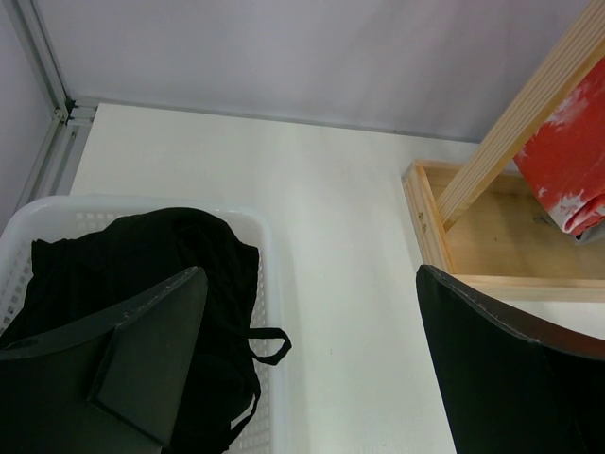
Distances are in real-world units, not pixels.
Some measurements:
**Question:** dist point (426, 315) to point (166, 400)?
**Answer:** Roughly 9.2 centimeters in a straight line.

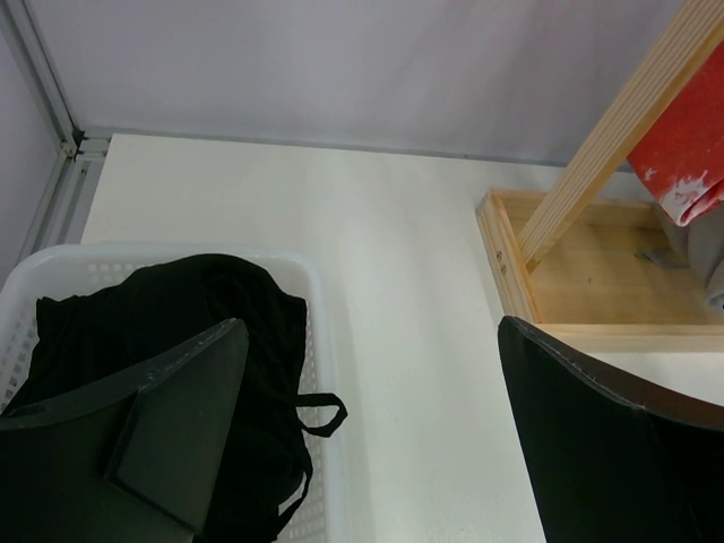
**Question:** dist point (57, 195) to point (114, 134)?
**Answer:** Roughly 12.1 centimeters in a straight line.

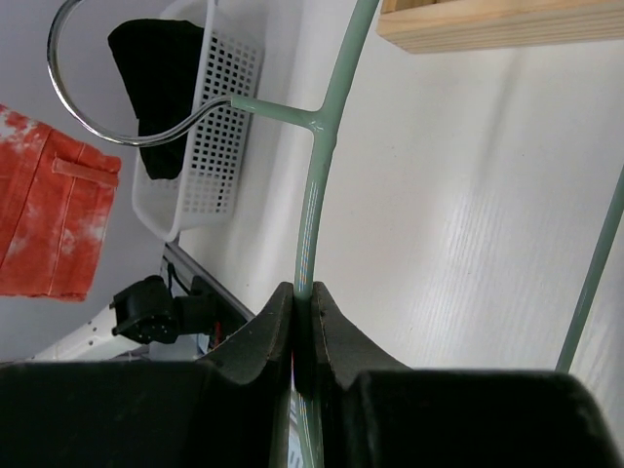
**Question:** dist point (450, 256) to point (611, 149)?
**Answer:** Roughly 12.7 centimeters in a straight line.

